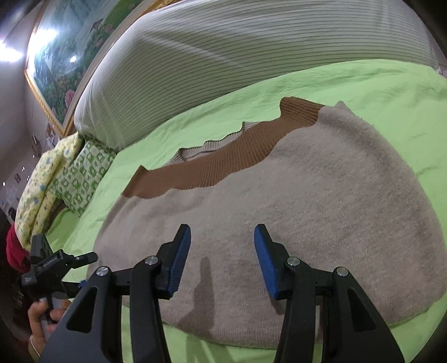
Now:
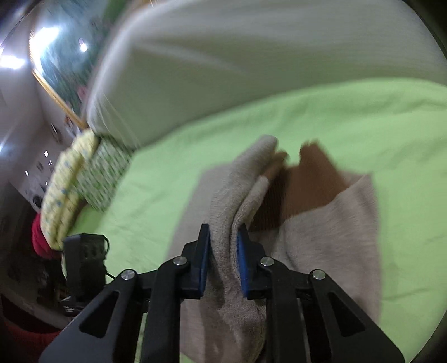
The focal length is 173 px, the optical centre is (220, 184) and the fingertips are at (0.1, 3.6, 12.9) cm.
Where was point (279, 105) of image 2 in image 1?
[261, 87]
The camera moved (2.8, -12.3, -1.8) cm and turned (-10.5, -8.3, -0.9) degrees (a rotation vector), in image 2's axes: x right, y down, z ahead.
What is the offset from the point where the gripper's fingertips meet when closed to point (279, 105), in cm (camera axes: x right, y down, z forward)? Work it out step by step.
Same point in image 1: (261, 87)
Lens distortion: too large to triangulate
Depth by eye ≈ 28.6 cm
Right of the camera ≈ 10.9 cm
Down from the camera ≈ -14.9 cm
From the fingertips = (right, down, depth) - fingertips = (10.9, -14.9, 28.6) - (0.1, 3.6, 12.9) = (10.8, -18.5, 15.7) cm
Between the fingers? no
